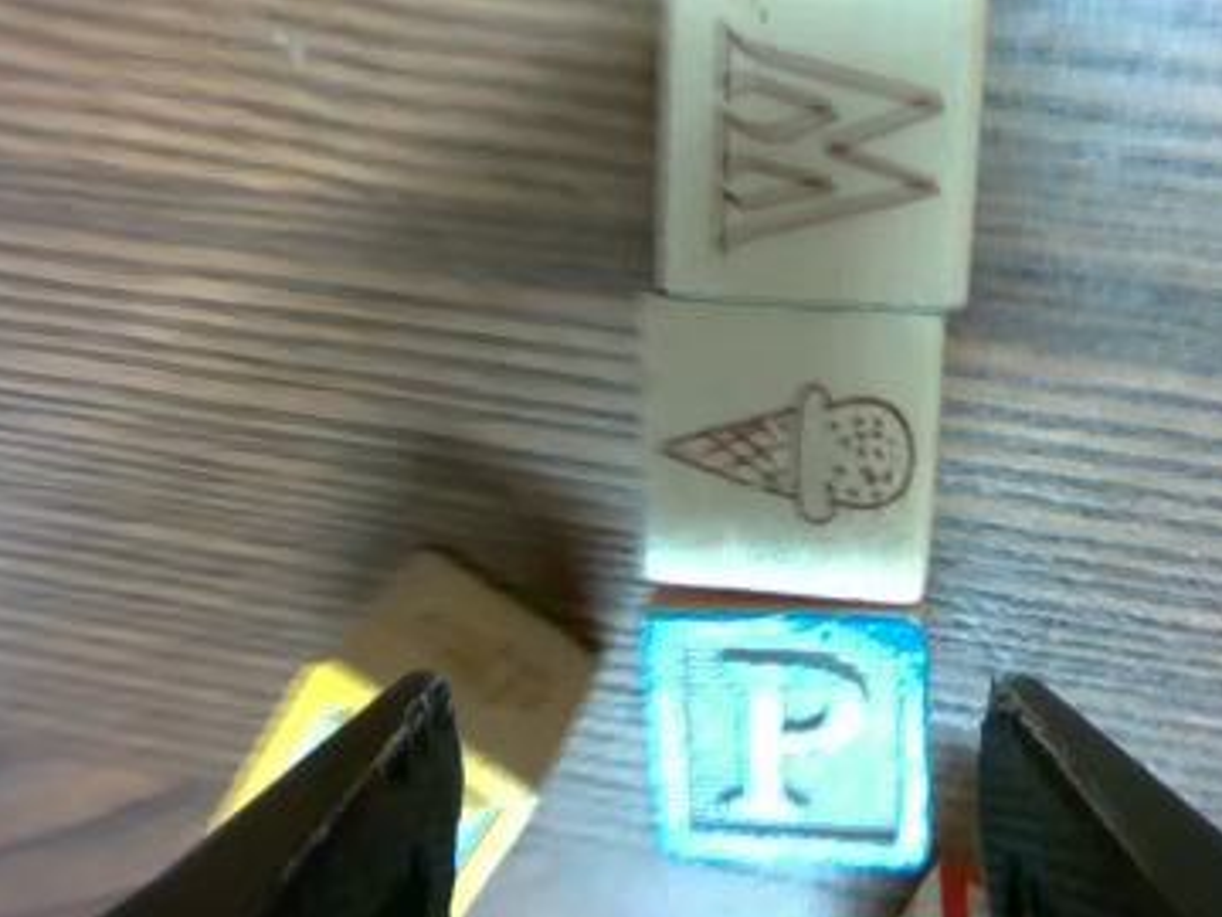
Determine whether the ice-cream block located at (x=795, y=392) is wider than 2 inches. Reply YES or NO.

NO

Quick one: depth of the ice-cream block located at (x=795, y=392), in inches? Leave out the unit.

4.2

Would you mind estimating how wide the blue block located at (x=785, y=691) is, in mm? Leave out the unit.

29

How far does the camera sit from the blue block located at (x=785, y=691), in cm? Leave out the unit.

11.4

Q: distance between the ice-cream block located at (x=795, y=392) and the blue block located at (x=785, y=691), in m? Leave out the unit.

0.032

